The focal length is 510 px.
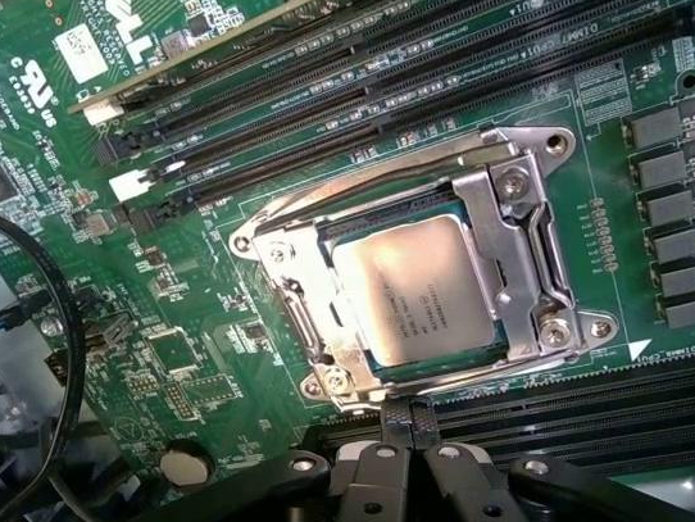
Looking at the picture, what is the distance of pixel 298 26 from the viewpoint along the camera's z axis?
12.5cm

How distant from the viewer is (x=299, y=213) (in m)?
0.15

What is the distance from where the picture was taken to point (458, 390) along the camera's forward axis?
162 millimetres

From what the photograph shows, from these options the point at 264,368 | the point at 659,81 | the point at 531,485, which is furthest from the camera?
the point at 264,368

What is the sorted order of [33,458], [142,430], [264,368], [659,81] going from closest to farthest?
[659,81], [264,368], [142,430], [33,458]

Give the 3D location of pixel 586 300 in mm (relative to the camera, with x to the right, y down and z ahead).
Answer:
(68, 11, 141)

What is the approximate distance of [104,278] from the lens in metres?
0.17

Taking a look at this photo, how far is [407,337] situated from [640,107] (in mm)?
85

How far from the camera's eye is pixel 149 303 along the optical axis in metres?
0.17

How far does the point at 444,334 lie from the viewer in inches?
5.72

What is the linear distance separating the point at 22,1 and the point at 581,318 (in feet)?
0.59

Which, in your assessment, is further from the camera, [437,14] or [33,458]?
[33,458]

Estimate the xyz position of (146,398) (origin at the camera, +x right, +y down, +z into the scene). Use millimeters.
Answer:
(-77, 53, 195)

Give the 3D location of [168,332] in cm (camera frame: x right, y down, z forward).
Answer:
(-6.3, 2.5, 17.8)

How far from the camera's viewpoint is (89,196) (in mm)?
163

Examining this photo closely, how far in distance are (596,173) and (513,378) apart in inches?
2.64

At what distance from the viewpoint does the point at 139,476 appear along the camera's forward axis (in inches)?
8.45

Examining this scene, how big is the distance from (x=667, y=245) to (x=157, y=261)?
15.0 centimetres

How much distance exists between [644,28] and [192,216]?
0.424 feet

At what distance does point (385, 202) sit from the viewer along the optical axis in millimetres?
138

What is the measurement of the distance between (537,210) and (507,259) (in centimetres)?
1.5

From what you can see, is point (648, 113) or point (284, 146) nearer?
point (648, 113)
